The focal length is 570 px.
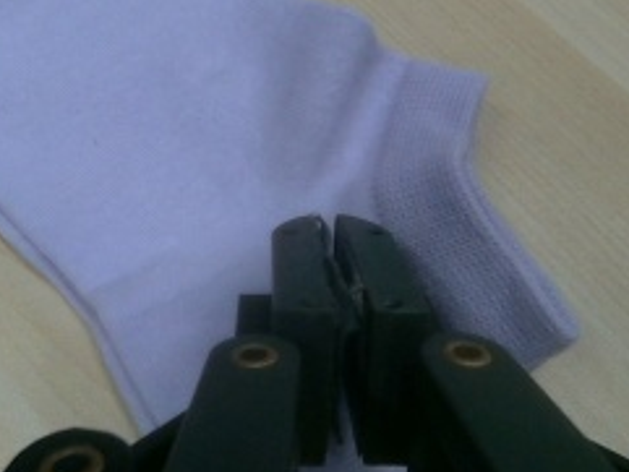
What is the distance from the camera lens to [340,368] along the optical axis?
76mm

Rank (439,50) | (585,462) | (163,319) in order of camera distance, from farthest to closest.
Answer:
(439,50) → (163,319) → (585,462)

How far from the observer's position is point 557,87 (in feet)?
0.46

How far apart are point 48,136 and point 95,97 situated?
0.042 ft

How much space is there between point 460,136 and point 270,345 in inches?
2.23

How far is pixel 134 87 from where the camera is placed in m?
0.11

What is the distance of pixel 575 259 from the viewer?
0.12 meters

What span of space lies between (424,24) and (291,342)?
104 mm

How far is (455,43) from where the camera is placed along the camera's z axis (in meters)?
0.14

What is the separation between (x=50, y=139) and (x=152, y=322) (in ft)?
0.14

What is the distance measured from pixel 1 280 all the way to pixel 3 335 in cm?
1.2

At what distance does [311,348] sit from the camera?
0.235ft

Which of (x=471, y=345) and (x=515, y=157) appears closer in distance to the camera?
(x=471, y=345)

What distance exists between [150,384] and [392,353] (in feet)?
0.14

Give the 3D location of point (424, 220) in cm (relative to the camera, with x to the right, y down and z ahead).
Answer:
(1.8, -0.3, 9.8)

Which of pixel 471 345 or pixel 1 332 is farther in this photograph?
pixel 1 332

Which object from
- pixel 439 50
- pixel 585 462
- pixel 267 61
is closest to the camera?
pixel 585 462

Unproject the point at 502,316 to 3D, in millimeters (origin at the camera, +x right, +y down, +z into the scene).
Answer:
(30, 13, 94)

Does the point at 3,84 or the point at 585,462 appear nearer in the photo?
the point at 585,462

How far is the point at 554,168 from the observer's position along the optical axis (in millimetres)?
132

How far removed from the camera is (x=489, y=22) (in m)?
0.15

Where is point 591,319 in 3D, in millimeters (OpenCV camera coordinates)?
(56, 17, 119)

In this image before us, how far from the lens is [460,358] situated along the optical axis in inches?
2.69
